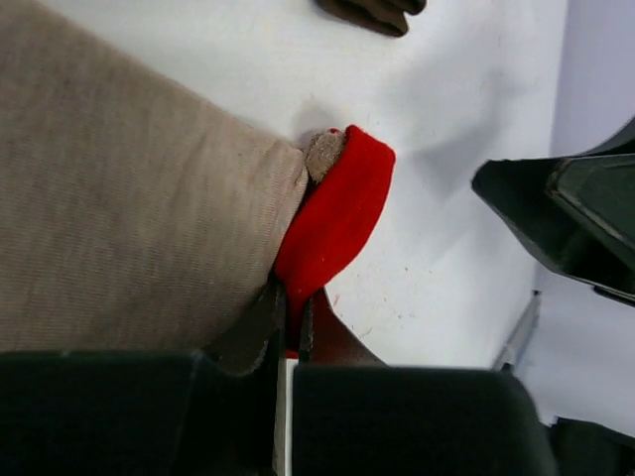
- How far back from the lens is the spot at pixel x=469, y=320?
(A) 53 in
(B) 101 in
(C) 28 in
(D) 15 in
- (D) 15 in
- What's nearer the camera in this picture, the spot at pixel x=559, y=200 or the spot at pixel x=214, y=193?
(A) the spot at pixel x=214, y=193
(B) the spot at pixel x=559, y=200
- (A) the spot at pixel x=214, y=193
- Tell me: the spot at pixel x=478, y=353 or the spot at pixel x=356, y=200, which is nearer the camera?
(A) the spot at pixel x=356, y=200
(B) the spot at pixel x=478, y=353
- (A) the spot at pixel x=356, y=200
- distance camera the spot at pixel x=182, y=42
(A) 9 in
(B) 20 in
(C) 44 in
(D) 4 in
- (D) 4 in
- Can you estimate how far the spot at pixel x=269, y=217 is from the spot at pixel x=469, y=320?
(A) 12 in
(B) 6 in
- (A) 12 in
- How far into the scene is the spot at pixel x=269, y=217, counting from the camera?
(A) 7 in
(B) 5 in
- (B) 5 in
